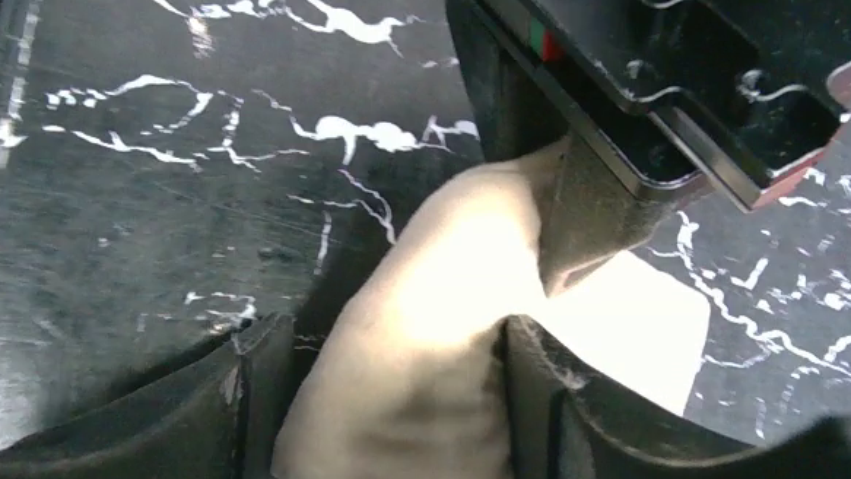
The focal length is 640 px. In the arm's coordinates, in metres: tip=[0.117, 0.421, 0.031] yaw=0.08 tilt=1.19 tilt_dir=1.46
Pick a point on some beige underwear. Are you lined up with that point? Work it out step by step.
Beige underwear: at (421, 377)
Spot straight below the gripper: (394, 326)
Error right in the picture ~ -0.002 m
Error up in the picture ~ -0.014 m
Picture right, in the arm's axes = (cos(yaw), sin(yaw)) = (cos(0.08), sin(0.08)) = (0.997, 0.080)
Picture up, in the arm's axes = (-sin(yaw), cos(yaw)) = (-0.080, 0.997)
Move = error right * picture right + error up * picture up = -0.002 * (0.997, 0.080) + (-0.014) * (-0.080, 0.997) = (-0.001, -0.014) m
Goal = tip + move = (0.117, 0.421) + (-0.001, -0.014) = (0.116, 0.407) m
Distance to move = sqrt((-0.001)**2 + (-0.014)**2) = 0.014 m
Lined up (within 0.02 m)? 0.014 < 0.02, so yes
